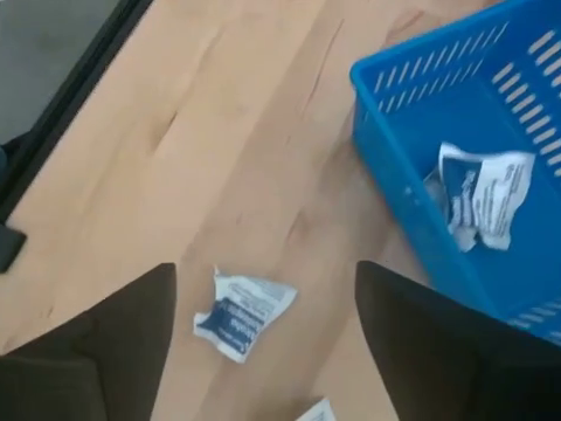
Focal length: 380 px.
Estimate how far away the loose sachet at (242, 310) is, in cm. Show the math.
Real size ≈ 4.3 cm
Endpoints: (223, 354), (258, 278)
Apparent size = √((258 - 223)² + (354 - 278)²) = 84 px
Depth = focal length × real size / apparent size = 380 × 4.3 / 84 = 19.5 cm
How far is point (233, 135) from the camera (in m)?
0.23
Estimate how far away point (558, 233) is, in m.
0.20
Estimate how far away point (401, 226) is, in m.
0.21
